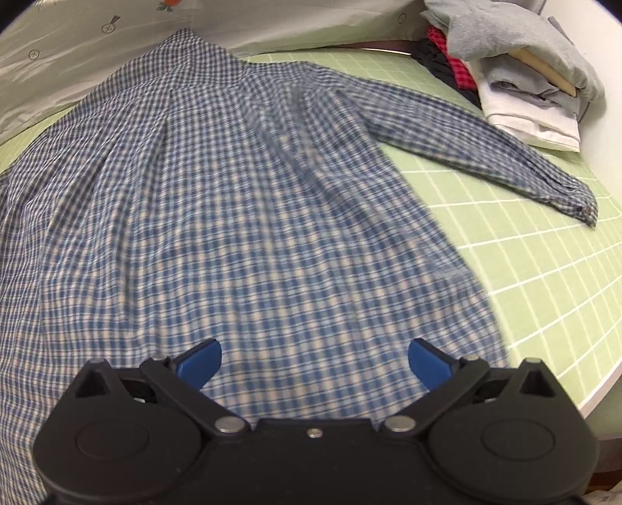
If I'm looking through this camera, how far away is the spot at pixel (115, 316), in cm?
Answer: 16.7 cm
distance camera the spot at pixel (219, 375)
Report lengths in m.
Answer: 0.161 m
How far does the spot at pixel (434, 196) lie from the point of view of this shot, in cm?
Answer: 25.9 cm
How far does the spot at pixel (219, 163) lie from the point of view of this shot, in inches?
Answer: 9.9 in
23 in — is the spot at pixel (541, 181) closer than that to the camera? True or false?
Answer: true
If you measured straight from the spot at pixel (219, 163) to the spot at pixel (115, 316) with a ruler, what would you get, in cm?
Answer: 16.6 cm
